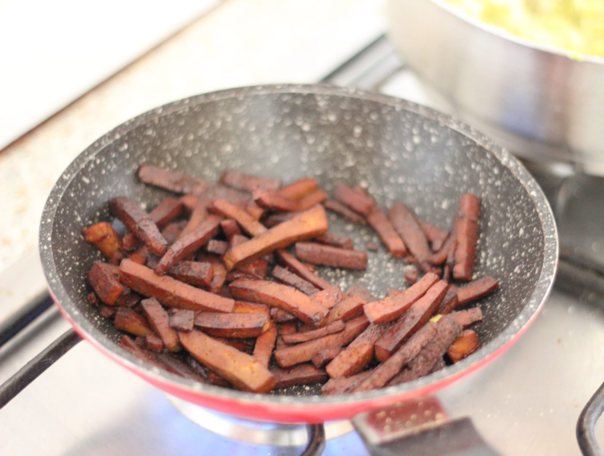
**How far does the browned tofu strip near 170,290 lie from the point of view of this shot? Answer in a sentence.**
From where the picture was taken, the browned tofu strip near 170,290 is about 15.9 inches away.

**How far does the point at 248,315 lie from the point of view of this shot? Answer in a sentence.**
From where the picture was taken, the point at 248,315 is about 15.8 inches away.

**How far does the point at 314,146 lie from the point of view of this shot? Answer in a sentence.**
From where the picture was taken, the point at 314,146 is about 19.4 inches away.

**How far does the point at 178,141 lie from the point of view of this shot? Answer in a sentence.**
From where the picture was taken, the point at 178,141 is about 18.4 inches away.

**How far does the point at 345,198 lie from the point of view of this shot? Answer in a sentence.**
From where the picture was taken, the point at 345,198 is about 19.1 inches away.

